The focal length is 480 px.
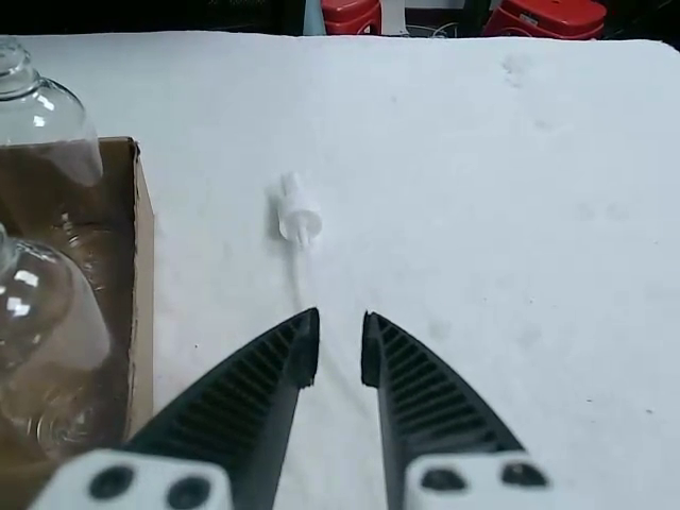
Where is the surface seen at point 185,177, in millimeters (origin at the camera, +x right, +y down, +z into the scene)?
(-103, -49, 305)

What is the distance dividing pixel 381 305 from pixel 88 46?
1.095ft

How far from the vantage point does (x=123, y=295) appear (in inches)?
9.78

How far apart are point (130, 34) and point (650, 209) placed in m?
0.43

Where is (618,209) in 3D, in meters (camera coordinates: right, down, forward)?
(0.185, -0.031, 0.329)

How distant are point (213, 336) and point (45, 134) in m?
0.11

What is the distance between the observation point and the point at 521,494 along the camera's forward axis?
7.2cm

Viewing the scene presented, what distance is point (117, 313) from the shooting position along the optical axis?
0.792 ft

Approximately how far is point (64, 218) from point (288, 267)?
12.2 cm

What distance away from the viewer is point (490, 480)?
0.240ft

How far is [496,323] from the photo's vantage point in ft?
0.85

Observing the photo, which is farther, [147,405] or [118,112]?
[118,112]

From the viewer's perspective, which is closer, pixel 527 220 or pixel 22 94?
pixel 22 94

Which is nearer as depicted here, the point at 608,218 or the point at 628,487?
the point at 628,487

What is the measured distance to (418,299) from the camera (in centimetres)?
26.6

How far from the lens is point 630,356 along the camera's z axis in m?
0.26

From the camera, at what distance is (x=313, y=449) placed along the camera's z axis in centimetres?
20.8

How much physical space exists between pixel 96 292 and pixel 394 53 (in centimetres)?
32.1

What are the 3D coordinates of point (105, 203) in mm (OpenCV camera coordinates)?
(-130, -28, 258)

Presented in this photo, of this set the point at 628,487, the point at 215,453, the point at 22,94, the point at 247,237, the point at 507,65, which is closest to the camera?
the point at 215,453

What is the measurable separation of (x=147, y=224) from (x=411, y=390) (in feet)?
0.63

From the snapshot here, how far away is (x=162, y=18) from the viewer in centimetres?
54.5

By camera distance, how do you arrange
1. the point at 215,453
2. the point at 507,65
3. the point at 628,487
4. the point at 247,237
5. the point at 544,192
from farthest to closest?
the point at 507,65 > the point at 544,192 > the point at 247,237 > the point at 628,487 > the point at 215,453
